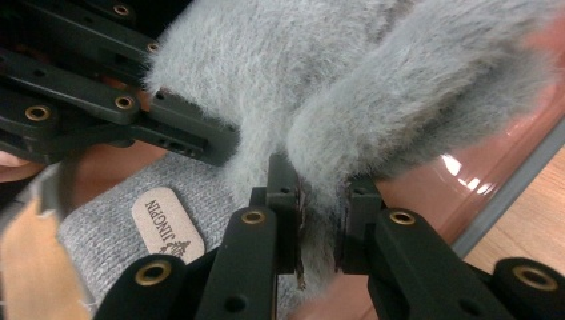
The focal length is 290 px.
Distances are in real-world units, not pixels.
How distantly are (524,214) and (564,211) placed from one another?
0.65 inches

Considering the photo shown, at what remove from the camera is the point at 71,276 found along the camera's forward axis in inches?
10.08

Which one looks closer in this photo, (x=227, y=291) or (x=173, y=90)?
(x=227, y=291)

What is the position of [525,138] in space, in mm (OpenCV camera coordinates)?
(138, -13, 162)

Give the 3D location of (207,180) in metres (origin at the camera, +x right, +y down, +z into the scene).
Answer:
(-0.034, 0.009, 0.134)

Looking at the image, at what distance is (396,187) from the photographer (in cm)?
17.5

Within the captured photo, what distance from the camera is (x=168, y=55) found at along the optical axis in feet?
0.368

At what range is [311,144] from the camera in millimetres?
84

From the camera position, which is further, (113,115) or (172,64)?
(172,64)

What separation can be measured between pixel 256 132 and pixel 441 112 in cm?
5.7

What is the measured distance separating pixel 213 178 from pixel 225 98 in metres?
0.044

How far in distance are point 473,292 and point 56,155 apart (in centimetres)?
10.9

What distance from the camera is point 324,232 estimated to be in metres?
0.090

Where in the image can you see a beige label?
(163, 223)

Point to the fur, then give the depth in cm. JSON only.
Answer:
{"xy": [372, 86], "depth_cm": 7.8}

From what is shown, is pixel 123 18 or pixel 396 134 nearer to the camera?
pixel 396 134

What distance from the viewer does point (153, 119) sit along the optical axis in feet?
0.339

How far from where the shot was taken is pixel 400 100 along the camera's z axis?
0.076 metres

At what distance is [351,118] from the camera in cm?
7.9
